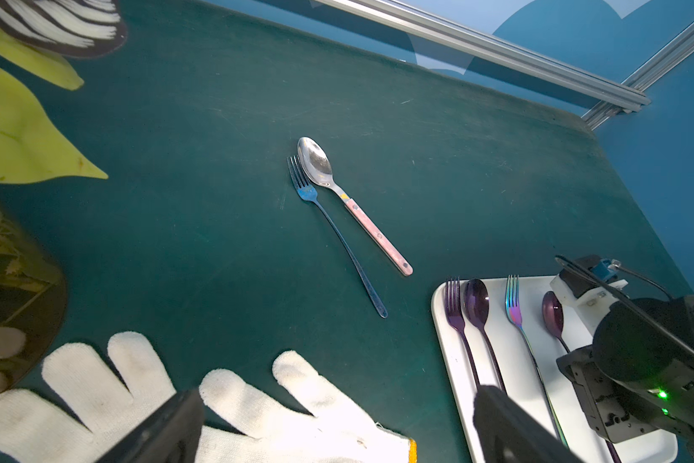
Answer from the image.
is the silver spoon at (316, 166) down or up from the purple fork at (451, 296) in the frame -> up
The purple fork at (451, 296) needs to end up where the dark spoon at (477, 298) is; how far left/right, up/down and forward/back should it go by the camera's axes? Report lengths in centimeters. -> 2.9 to the right, 0.1 down, 0.2 back
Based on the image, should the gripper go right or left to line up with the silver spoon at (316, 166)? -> left
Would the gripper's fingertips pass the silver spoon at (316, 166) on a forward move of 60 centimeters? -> Yes
